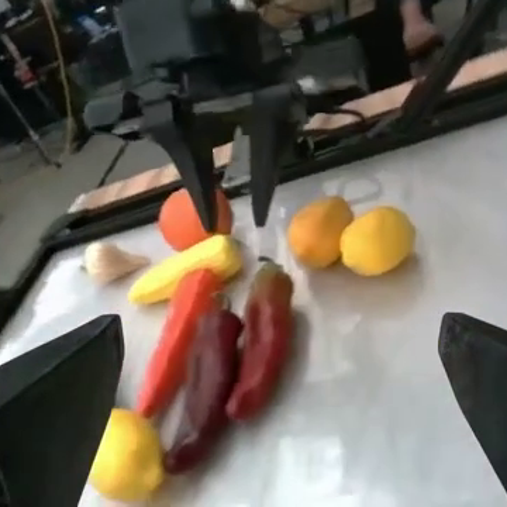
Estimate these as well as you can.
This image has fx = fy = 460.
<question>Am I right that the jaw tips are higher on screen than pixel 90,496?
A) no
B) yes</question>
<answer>B</answer>
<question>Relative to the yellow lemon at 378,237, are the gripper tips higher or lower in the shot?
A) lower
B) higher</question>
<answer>A</answer>
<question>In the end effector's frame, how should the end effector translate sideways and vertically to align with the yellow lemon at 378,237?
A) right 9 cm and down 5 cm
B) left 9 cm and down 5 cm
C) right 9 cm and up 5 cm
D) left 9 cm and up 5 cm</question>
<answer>A</answer>
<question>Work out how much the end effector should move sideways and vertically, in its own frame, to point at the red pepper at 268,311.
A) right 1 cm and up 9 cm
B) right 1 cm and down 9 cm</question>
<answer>B</answer>
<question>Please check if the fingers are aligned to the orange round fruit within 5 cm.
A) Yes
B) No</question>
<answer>B</answer>
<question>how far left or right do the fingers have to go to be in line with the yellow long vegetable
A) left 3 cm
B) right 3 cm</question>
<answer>A</answer>
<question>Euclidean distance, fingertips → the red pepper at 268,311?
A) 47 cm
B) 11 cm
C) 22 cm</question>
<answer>C</answer>
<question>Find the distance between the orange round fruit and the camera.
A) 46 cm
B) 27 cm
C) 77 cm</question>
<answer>A</answer>
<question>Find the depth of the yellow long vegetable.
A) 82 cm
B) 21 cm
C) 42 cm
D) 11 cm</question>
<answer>C</answer>
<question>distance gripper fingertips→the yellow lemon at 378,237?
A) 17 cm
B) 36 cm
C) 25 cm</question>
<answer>C</answer>
